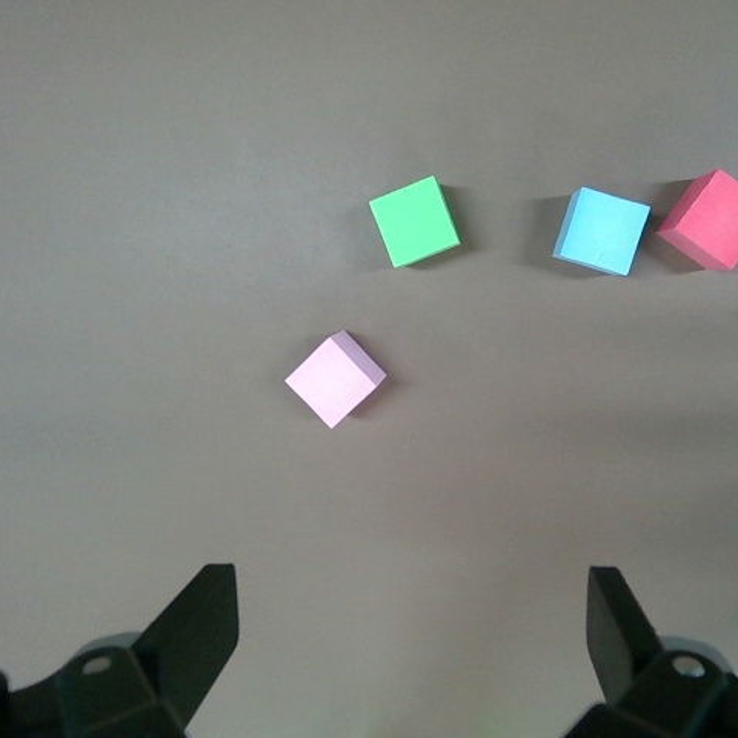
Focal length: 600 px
(1) Given the blue block located at (603,226), is the green block located at (411,216) left or right of it in the image?
Solution: Left
(2) If the camera-carrying gripper advances 48 centimetres, do the fingertips travel past the point even with the blue block located at (603,226)? True or false?
Solution: True
(3) Moving 20 centimetres along the pointing direction, do the gripper's fingertips undershoot the green block located at (411,216)? True or false?
Solution: True
(4) With this view, which vertical direction should the gripper go to avoid bumping into the green block located at (411,216)?
Solution: Down
